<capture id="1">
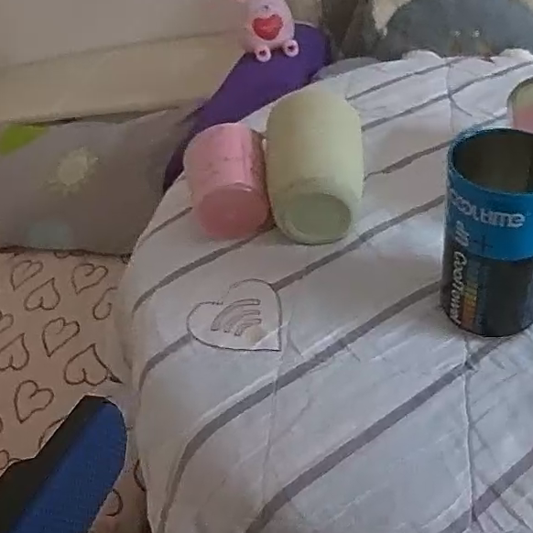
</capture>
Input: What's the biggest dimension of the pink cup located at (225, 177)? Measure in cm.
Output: about 9.0 cm
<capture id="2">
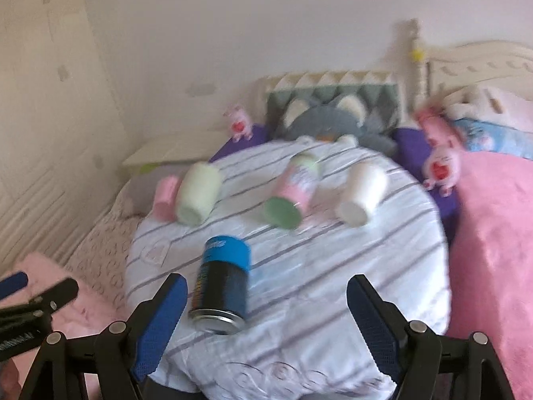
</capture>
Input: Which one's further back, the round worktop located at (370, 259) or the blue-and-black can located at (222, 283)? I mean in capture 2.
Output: the round worktop
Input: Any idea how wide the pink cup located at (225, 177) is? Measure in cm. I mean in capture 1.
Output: about 5.7 cm
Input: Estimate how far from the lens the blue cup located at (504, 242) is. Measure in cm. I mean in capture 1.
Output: about 28.3 cm
